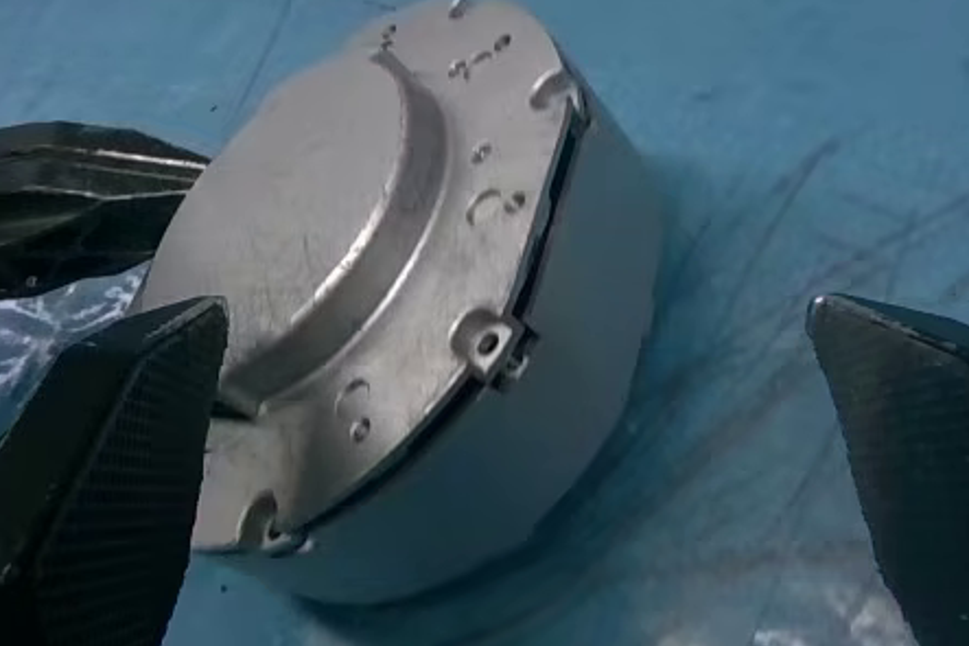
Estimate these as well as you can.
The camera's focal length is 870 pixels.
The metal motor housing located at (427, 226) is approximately 80 millimetres in width.
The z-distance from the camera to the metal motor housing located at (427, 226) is 113 millimetres.
